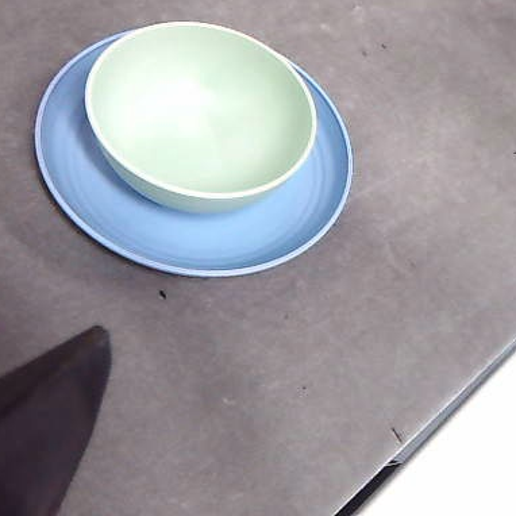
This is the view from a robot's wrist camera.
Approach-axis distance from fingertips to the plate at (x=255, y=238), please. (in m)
0.253 m

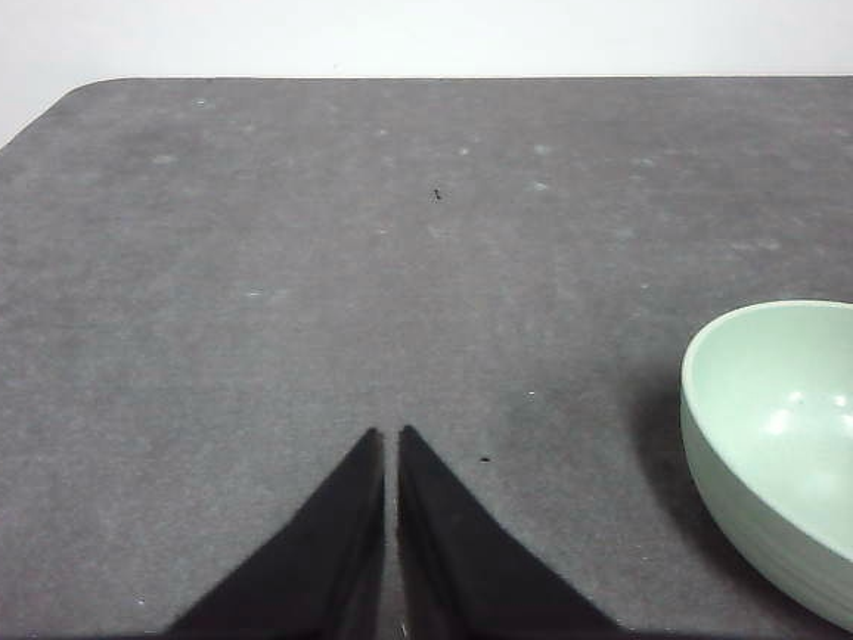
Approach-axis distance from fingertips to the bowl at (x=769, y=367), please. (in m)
0.140 m

